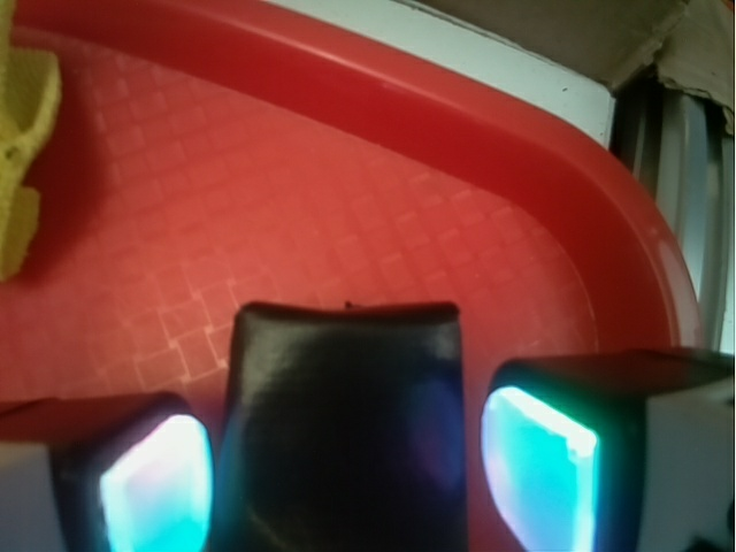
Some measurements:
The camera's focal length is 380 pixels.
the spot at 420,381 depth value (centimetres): 6.4
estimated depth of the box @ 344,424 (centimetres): 6.2
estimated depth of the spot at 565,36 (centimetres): 11.6
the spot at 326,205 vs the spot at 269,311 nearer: spot at 269,311
